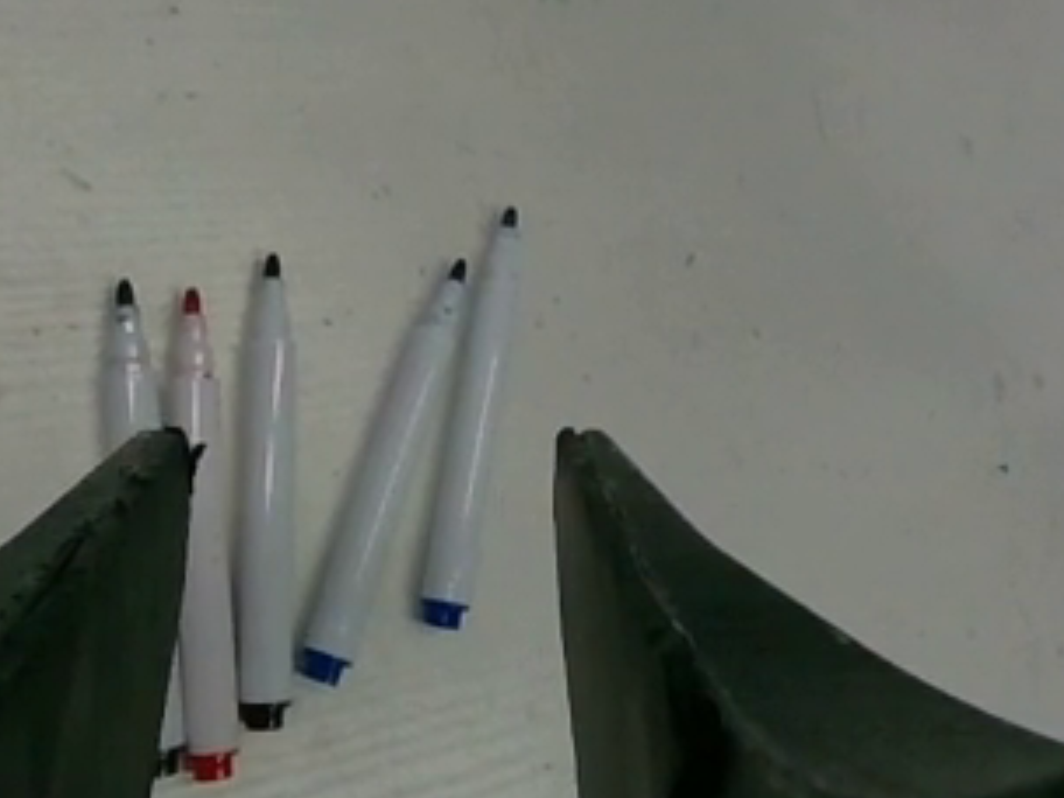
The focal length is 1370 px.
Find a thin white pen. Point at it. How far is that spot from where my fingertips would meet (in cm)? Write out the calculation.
Where the fingertips would meet: at (390, 449), depth ≈ 14.8 cm
Thin white pen: at (271, 355), depth ≈ 26.5 cm
Ahead = object depth − fingertip depth = 26.5 − 14.8 = 11.7 cm
Right of the fingertips ≈ -3.0 cm
Down from the fingertips ≈ 0.1 cm
Distance = √(ahead² + right² + down²) = √(11.7² + (-3.0)² + 0.1²) = 12.1 cm
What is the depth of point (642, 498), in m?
0.120
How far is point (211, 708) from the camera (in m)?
0.243
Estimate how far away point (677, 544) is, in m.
0.108
